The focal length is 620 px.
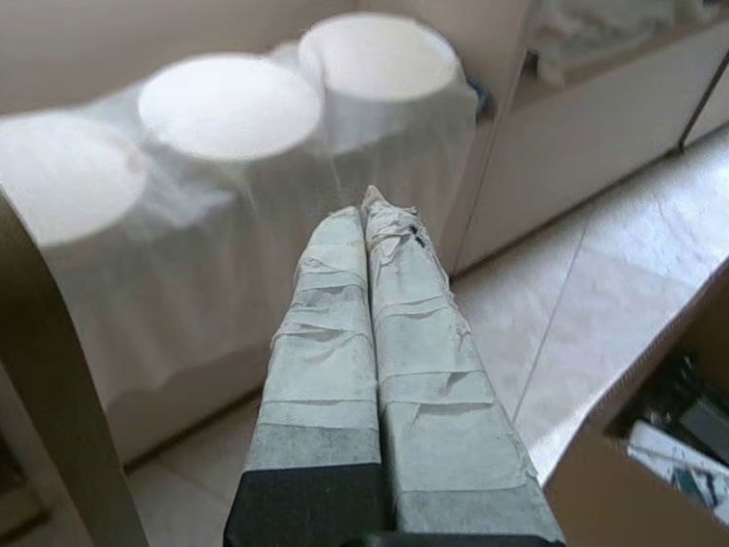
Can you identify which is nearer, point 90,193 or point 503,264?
point 90,193

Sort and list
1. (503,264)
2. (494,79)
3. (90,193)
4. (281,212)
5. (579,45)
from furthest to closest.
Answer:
1. (503,264)
2. (579,45)
3. (494,79)
4. (281,212)
5. (90,193)

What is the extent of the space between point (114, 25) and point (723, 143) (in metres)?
1.673

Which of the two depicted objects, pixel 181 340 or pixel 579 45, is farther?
pixel 579 45

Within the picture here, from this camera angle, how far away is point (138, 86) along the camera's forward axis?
871 millimetres

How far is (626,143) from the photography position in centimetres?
148.8

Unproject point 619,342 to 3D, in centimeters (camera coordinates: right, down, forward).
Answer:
(50.7, 13.7, 128.8)

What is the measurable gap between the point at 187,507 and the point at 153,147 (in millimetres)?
561

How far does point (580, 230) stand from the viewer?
151.4 centimetres

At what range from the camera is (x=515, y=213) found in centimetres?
132.7

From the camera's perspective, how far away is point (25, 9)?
779mm

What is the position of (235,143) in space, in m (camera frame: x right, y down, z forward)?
(-0.168, -0.169, 0.790)

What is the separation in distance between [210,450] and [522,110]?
780 mm

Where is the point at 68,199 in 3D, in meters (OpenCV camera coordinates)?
(-0.338, -0.084, 0.681)

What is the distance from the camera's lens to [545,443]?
111.7 cm

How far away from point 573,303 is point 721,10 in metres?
0.778

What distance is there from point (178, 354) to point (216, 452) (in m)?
0.268

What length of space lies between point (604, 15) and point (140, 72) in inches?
34.45

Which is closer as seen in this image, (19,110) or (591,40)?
(19,110)

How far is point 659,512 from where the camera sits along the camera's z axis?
624mm

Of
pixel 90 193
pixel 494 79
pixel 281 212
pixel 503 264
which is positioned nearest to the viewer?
pixel 90 193

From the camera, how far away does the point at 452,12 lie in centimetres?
99.6

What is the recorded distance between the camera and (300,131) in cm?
82.6
